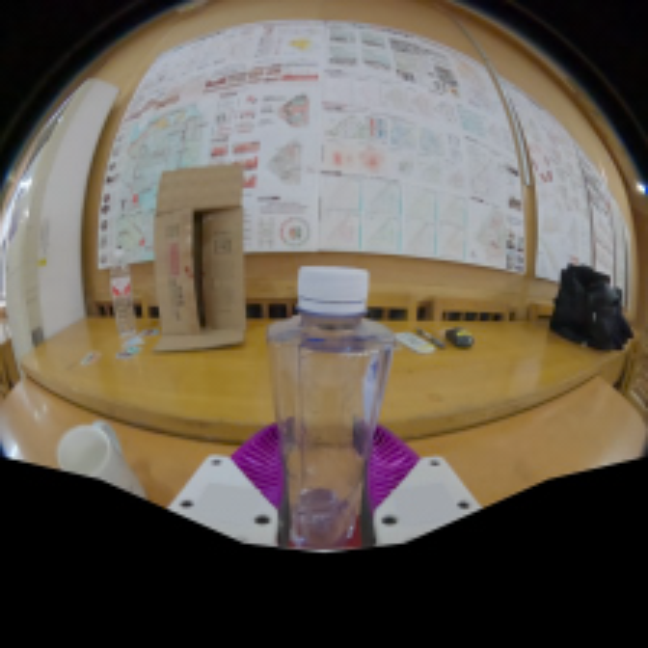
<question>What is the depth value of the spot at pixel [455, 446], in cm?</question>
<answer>29.9 centimetres.</answer>
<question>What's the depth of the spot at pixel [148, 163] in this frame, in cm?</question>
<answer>56.5 centimetres.</answer>
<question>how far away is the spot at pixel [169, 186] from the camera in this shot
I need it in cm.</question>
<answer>43.3 centimetres.</answer>
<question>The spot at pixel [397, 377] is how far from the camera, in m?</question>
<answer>0.414 metres.</answer>
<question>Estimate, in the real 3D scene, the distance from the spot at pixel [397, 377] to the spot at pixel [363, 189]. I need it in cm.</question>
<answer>54.1 centimetres.</answer>
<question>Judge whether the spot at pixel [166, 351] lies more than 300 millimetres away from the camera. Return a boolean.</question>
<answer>True</answer>
